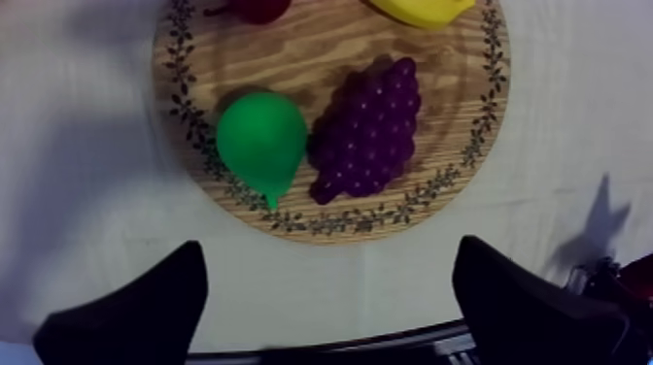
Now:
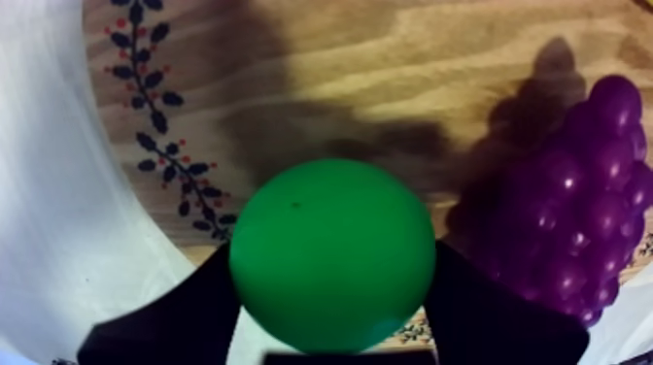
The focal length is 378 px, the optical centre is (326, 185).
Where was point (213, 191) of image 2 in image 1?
[205, 125]
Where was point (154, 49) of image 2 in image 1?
[187, 56]
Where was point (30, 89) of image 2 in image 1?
[108, 75]
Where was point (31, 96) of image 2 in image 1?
[108, 79]
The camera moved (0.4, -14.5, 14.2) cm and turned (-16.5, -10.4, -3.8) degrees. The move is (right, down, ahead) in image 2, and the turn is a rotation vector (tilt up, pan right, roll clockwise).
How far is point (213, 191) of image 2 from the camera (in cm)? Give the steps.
Match in image 1: (205, 125)
Lens distortion: small
Corrected for the turn = (205, 125) rotated by (16.5, 10.4, 3.8) degrees = (278, 3)
Disparity in y = 3 - 191 = -188 px
Pixels from centre = 3 - 185 = -182 px
Depth = (focal length * move down - pixels from centre * move ahead) / disparity = (378 * (-14.5) - (-182) * 14.2) / (-188) = (-5481 - (-2584.4)) / (-188) = -2896.6 / (-188) = 15.4 cm
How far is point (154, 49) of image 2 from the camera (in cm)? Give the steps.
Match in image 1: (187, 56)
Lens distortion: too large to triangulate
Depth ~ 11.7 cm
